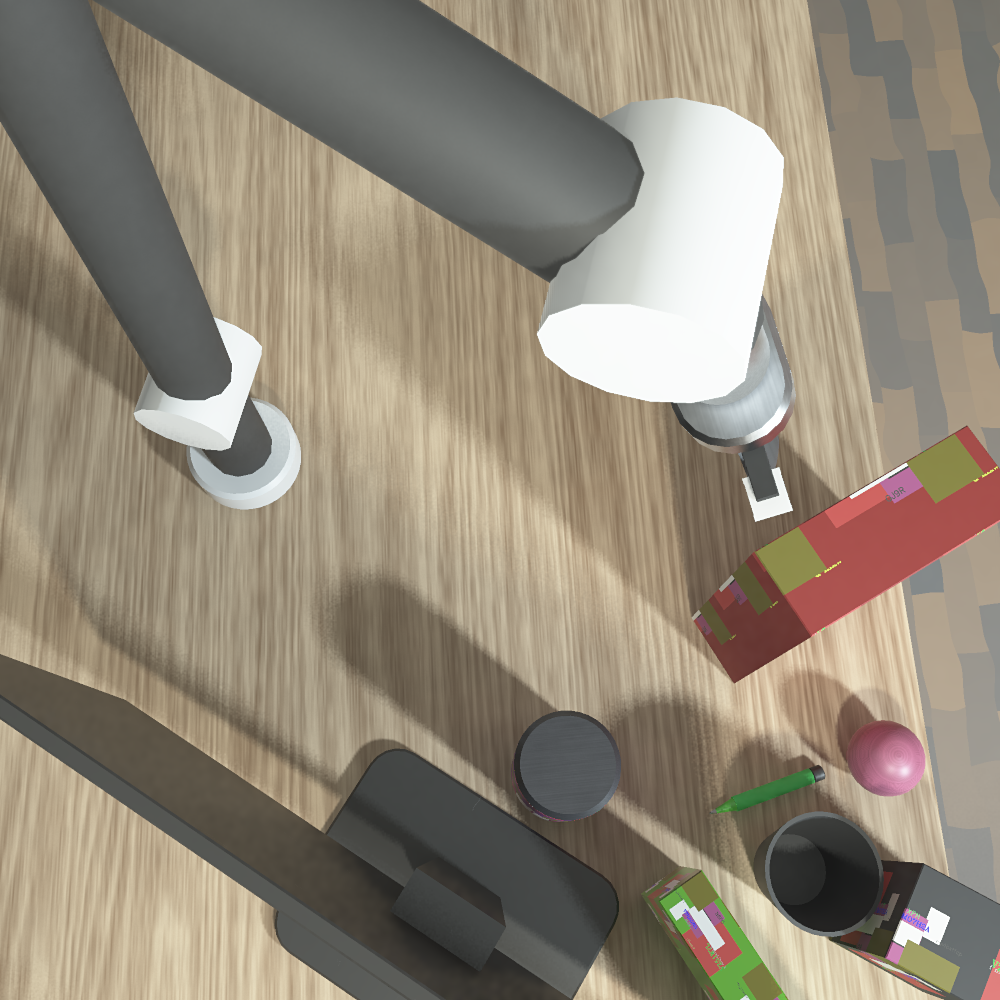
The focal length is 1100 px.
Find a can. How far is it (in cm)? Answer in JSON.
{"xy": [565, 766], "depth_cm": 75.4}
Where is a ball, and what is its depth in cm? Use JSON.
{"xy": [886, 758], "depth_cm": 81.2}
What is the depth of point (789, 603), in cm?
67.6
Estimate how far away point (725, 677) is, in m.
0.883
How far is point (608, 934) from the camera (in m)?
0.818
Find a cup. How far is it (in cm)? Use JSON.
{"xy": [821, 873], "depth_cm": 83.7}
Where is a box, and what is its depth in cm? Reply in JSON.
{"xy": [851, 553], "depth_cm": 68.5}
